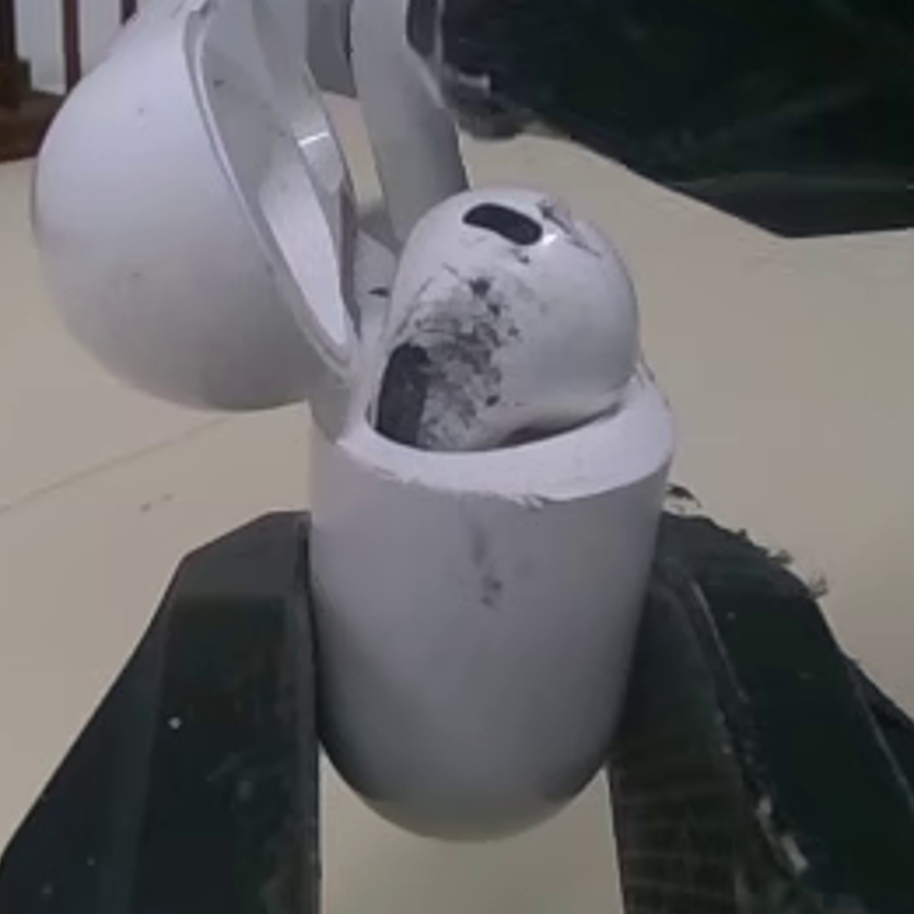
<question>How wide is the earbud at pixel (513, 323) from the gripper's point of view (millimetres)? A rough figure will do.</question>
<answer>13</answer>
<question>What distance separates the earbud at pixel (513, 323) from the camera (millimetres)? A rough figure will do.</question>
<answer>71</answer>
